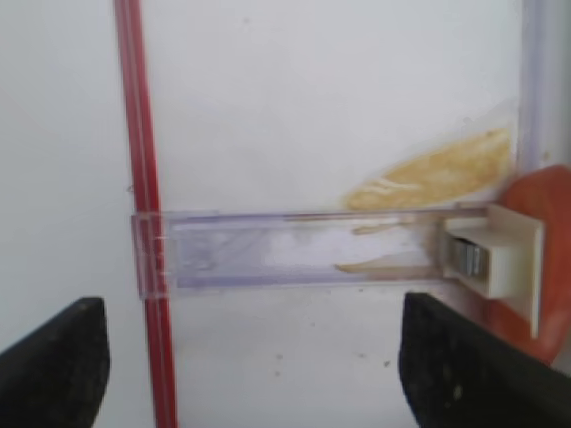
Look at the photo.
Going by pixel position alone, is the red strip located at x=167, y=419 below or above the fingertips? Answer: Below.
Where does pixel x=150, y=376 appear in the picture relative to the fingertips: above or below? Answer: Below.
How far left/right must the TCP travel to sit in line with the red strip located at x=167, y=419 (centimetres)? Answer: 4.1 centimetres left.
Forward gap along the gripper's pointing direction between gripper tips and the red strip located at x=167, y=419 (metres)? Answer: 0.083 metres.
